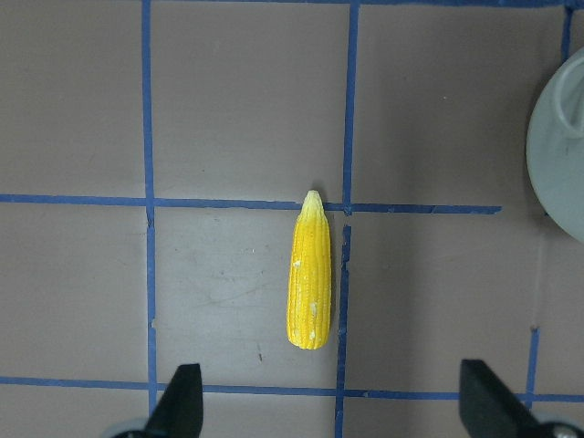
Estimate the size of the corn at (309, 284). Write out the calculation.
Real size ≈ 17.8 cm
Endpoints: (307, 348), (313, 191)
Size in the image = √((313 - 307)² + (348 - 191)²) = 157 px
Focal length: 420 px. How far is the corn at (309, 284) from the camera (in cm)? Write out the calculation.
Distance = focal length × real size / size in the image = 420 × 17.8 / 157 = 47.6 cm
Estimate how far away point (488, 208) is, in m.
0.503
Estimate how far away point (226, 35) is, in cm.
48.2
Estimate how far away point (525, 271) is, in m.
0.512
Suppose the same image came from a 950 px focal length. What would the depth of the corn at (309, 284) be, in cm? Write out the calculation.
Distance = focal length × real size / size in the image = 950 × 17.8 / 157 = 107.7 cm
